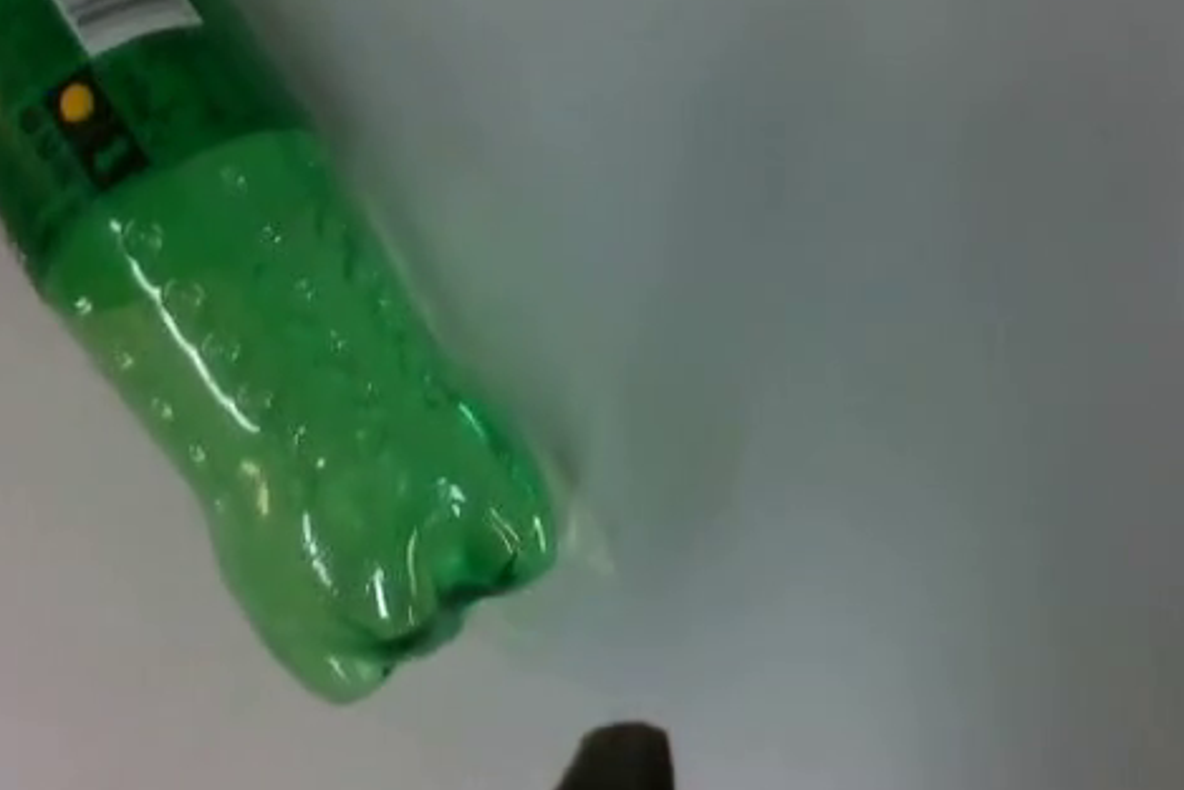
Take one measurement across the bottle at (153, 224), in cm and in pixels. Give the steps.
Physical size ≈ 5.9 cm
Opposite edges: (43, 297), (309, 122)
Size in the image = sqrt((309 - 43)^2 + (297 - 122)^2) = 318 px
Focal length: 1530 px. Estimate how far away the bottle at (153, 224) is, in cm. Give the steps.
Distance from the camera = focal length * physical size / size in the image = 1530 * 5.9 / 318 = 28.4 cm
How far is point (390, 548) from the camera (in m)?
0.286
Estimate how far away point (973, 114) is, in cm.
32.8
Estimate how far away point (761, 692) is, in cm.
32.7
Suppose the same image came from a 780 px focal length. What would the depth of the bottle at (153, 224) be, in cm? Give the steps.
Distance from the camera = focal length * physical size / size in the image = 780 * 5.9 / 318 = 14.5 cm
